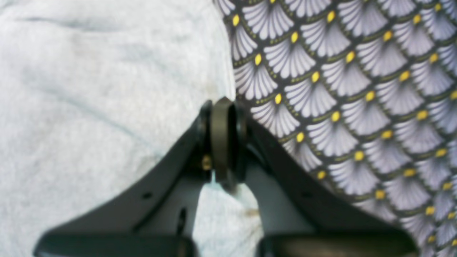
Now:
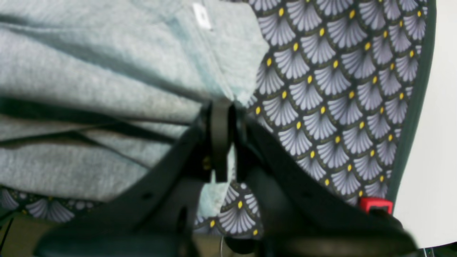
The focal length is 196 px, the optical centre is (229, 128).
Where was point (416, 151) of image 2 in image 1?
out of view
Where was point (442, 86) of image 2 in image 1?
out of view
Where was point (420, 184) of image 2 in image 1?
out of view
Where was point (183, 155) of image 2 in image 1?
on the gripper
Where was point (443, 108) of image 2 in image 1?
out of view
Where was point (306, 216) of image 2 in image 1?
on the gripper
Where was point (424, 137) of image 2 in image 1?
out of view
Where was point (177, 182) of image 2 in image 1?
on the gripper
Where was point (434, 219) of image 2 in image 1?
out of view
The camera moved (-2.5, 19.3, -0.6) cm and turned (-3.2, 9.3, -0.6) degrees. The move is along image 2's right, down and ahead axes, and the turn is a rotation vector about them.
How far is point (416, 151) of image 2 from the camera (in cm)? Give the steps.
Match in image 1: out of view, so can't triangulate
Estimated depth ≈ 20.2 cm
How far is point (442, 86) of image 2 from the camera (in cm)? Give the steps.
Match in image 1: out of view, so can't triangulate
Estimated depth ≈ 19.9 cm
